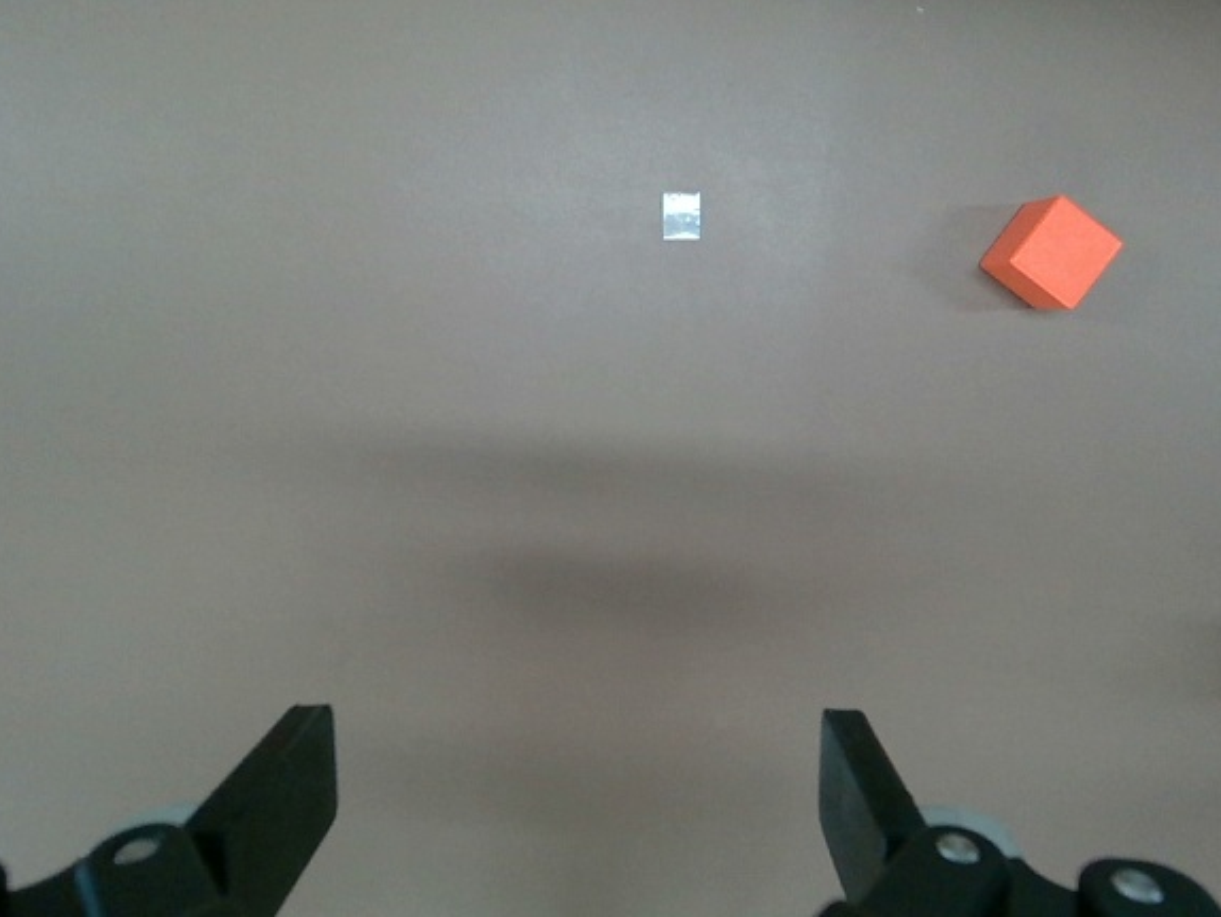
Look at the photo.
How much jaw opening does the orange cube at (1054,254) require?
Looks like 2.4 inches.
